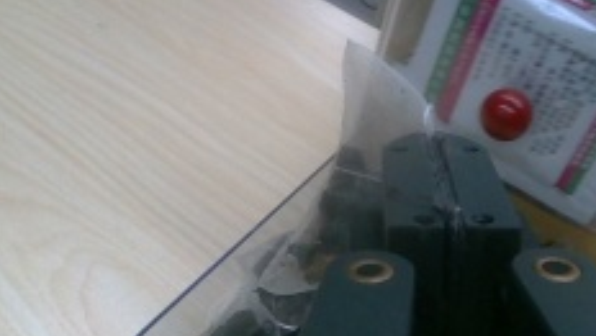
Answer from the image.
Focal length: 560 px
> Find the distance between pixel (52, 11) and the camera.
43.3 centimetres.
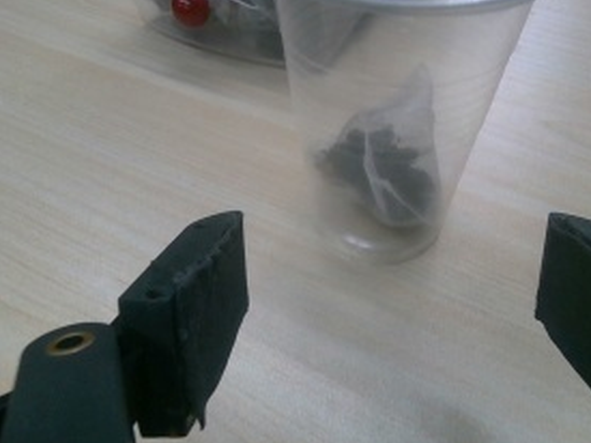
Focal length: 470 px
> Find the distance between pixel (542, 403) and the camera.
12.6 centimetres.
